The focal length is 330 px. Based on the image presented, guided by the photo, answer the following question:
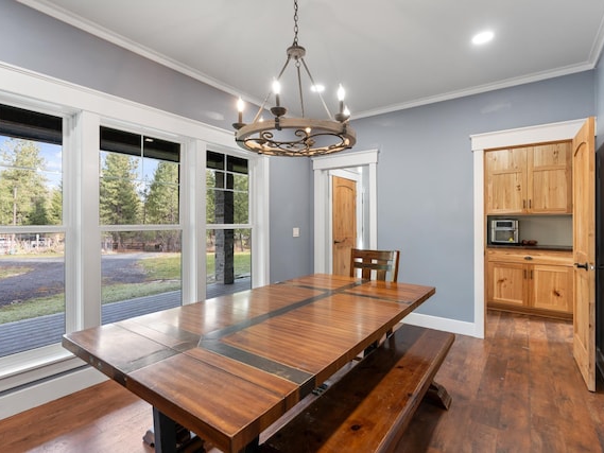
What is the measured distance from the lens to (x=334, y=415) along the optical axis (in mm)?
1387

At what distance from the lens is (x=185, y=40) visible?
259cm

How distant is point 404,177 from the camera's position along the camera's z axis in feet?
13.2

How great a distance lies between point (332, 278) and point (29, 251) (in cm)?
229

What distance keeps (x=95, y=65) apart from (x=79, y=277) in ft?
5.29

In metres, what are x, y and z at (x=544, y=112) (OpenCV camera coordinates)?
(2.36, -1.11, 3.25)

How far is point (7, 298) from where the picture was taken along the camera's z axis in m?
2.20

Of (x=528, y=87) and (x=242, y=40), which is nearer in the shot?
(x=242, y=40)

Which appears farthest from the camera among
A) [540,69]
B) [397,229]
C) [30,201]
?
[397,229]

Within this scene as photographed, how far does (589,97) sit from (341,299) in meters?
3.07

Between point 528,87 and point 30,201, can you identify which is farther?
point 528,87

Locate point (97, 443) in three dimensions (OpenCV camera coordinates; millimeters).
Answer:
(-1173, 1244, 1824)

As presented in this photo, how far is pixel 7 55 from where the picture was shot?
6.63 feet

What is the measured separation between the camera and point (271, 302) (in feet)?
6.68

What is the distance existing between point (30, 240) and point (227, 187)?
6.05 feet

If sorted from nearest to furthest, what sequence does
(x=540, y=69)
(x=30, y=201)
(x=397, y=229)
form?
(x=30, y=201) < (x=540, y=69) < (x=397, y=229)

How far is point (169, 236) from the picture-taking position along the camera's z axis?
3066 mm

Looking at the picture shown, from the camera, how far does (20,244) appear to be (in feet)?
7.24

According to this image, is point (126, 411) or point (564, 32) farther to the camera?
point (564, 32)

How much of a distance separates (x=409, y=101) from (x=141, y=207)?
10.4 ft

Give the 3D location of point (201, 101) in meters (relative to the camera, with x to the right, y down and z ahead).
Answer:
(-1.01, -1.25, 3.22)

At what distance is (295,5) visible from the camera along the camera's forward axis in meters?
2.15

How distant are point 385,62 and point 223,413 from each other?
305 centimetres
